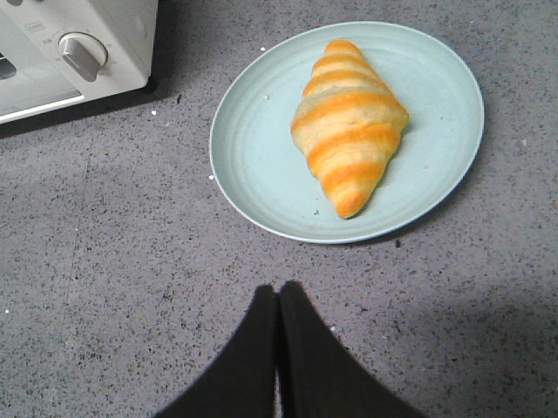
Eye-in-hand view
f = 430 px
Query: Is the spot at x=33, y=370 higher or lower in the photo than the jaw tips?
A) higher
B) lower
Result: B)
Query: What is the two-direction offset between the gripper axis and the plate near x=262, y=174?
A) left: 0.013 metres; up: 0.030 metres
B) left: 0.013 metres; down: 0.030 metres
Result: B)
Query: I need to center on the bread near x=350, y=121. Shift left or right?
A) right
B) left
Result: A)
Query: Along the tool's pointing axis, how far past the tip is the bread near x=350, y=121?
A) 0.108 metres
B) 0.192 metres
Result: B)
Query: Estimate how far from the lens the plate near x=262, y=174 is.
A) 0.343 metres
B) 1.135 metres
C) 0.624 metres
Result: A)
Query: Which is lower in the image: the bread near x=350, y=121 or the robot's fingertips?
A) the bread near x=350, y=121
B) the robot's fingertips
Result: B)
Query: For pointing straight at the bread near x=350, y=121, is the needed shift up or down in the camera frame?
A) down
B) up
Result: B)
